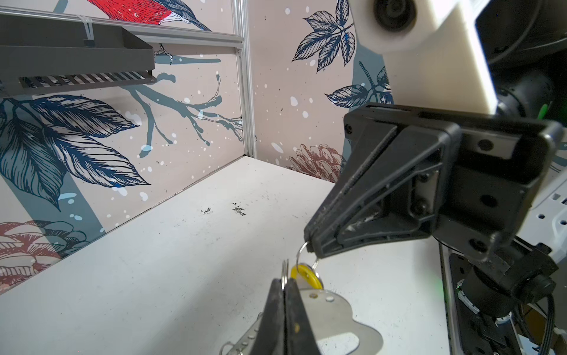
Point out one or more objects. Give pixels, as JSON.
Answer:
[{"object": "grey keyring plate", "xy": [337, 310]}, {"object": "yellow-tagged key", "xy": [305, 274]}]

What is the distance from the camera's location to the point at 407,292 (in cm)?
37.9

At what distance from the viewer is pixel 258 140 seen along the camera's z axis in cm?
90.2

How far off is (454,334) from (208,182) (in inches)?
27.10

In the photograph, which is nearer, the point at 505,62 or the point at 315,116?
the point at 505,62

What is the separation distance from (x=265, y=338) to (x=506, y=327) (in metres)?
0.480

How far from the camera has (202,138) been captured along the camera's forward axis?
2.382 feet

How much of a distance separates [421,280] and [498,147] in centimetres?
41.2

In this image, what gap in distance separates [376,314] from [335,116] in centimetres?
51.8

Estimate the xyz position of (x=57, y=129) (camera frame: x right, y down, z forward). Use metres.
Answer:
(-0.471, -0.085, 0.418)

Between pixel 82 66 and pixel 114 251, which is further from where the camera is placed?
pixel 114 251

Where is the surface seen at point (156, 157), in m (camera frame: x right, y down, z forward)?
(-0.380, -0.044, 0.602)

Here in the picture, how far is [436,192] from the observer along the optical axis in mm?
108

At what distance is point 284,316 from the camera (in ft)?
0.234

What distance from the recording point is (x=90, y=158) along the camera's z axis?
474 mm

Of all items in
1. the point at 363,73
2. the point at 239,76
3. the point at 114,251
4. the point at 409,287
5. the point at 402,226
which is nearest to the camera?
the point at 402,226

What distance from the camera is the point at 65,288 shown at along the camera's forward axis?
380 millimetres

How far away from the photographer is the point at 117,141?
0.511 meters
